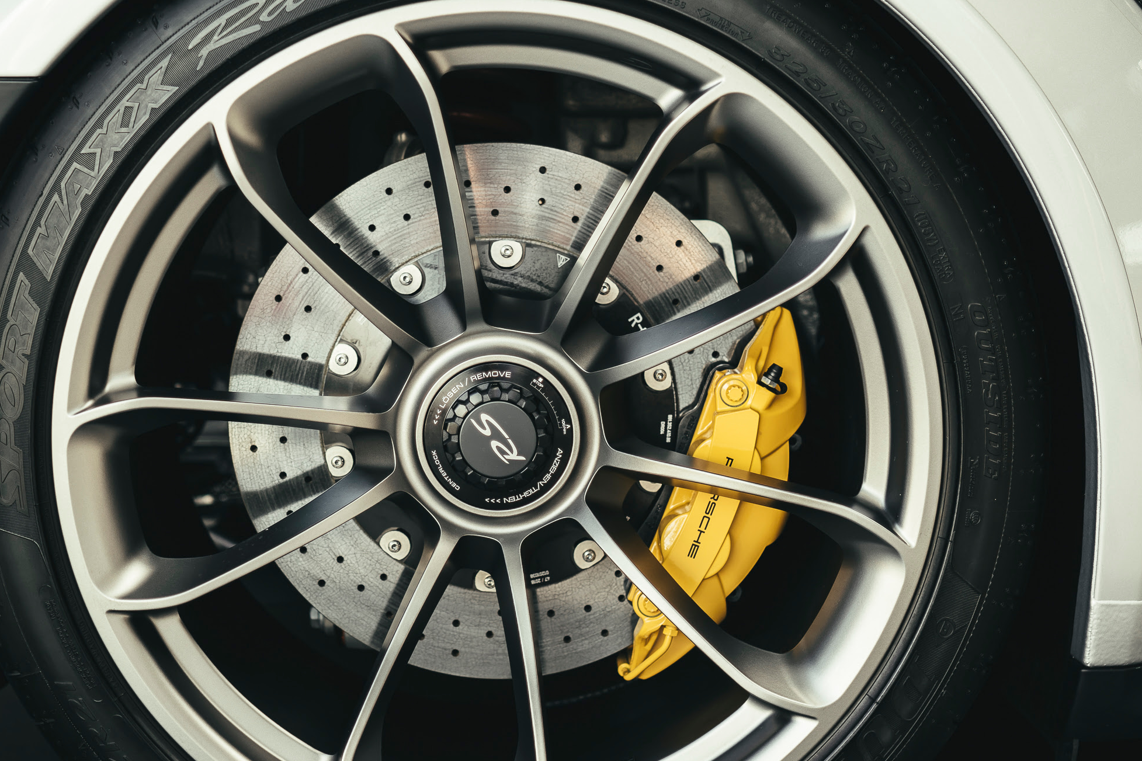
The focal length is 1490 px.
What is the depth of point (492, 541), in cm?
98.1
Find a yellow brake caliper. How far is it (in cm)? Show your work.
Position in the image: (714, 518)
Opposite edges: (648, 676), (791, 319)
Size in pixels = √((791 − 648)² + (676 − 319)²) = 385 px
Real size ≈ 27.5 cm
Distance from the camera = focal length × real size / size in pixels = 1490 × 27.5 / 385 = 106.4 cm
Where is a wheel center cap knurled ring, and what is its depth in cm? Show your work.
Position in the image: (497, 435)
Opposite edges: (420, 442), (576, 430)
Size in pixels = √((576 − 420)² + (442 − 430)²) = 156 px
Real size ≈ 10.1 cm
Distance from the camera = focal length × real size / size in pixels = 1490 × 10.1 / 156 = 96.5 cm
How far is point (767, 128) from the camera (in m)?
0.944
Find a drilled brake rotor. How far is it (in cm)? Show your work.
Position in the image: (329, 322)
Opposite edges: (365, 642), (539, 149)
Size in pixels = √((539 − 365)² + (642 − 149)²) = 523 px
Real size ≈ 38.1 cm
Distance from the camera = focal length × real size / size in pixels = 1490 × 38.1 / 523 = 108.5 cm
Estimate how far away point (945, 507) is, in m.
0.966
